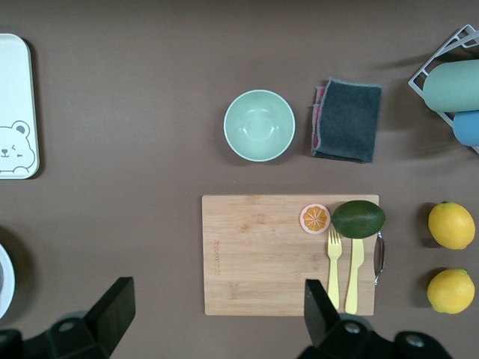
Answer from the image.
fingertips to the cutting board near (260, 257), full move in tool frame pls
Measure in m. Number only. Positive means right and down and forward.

[0.050, 0.131, 0.373]

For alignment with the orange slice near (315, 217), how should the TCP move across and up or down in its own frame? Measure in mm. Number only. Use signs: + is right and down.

[151, 50]

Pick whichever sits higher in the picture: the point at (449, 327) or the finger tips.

The finger tips.

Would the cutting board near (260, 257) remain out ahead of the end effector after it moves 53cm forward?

No.

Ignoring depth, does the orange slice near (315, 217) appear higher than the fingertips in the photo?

Yes.

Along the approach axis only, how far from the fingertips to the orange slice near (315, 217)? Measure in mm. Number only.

366

